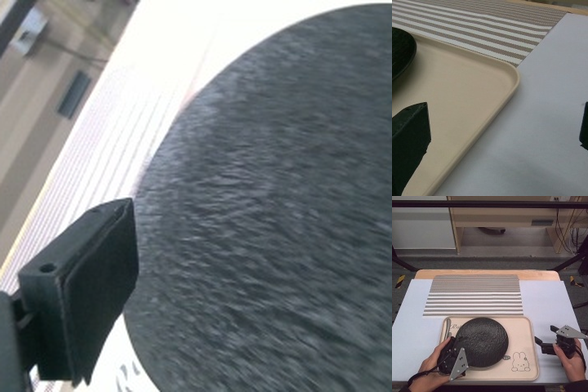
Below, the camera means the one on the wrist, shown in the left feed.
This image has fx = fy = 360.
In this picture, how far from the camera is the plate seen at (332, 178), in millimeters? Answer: Approx. 160 millimeters
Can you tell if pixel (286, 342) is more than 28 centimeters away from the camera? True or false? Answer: False
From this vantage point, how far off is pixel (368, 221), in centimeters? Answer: Approx. 13.9 centimeters
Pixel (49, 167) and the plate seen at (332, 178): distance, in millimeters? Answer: Approx. 1497 millimeters
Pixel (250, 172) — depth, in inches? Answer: Approx. 7.9 inches
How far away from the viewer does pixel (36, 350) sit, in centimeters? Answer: Approx. 7.1 centimeters
